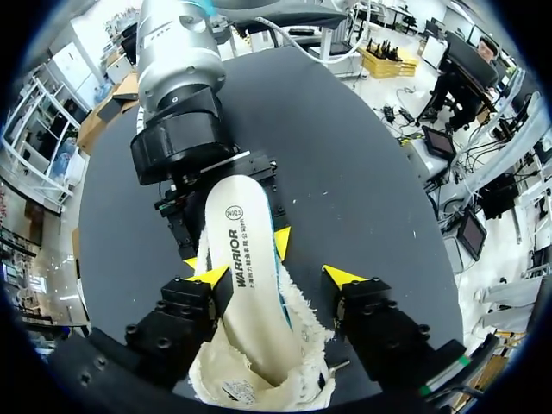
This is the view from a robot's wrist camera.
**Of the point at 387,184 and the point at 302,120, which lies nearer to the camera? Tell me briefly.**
It's the point at 387,184.

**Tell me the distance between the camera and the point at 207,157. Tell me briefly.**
11.4 centimeters.

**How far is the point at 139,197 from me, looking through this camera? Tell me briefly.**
The point at 139,197 sits about 23.5 centimeters away.

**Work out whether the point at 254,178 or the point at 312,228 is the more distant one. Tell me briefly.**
That would be the point at 312,228.

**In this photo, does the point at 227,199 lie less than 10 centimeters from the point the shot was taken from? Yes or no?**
No

